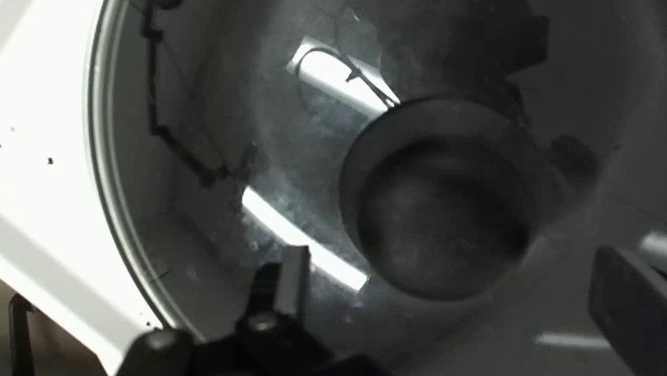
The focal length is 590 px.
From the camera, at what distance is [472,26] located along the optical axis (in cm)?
29.3

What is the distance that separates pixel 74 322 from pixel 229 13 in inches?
8.01

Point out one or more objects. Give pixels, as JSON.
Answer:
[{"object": "knob", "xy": [447, 217]}]

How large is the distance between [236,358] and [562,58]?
0.237 meters

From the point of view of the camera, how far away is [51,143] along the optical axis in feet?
1.104

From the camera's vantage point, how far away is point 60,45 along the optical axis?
0.316m

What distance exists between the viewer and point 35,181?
34.5 cm

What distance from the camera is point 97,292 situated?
1.193 ft

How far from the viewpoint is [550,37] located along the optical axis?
0.287m

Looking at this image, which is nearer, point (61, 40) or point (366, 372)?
point (366, 372)

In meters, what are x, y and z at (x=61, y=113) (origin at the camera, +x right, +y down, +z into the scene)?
(-0.149, -0.041, 0.329)

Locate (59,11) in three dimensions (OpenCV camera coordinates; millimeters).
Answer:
(-141, -90, 310)

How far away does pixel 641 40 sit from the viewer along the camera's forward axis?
27.2cm

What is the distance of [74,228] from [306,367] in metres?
0.290

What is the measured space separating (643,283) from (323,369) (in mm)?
85

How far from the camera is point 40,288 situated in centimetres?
34.8

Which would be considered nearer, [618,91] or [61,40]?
[618,91]

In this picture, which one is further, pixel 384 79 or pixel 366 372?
pixel 384 79
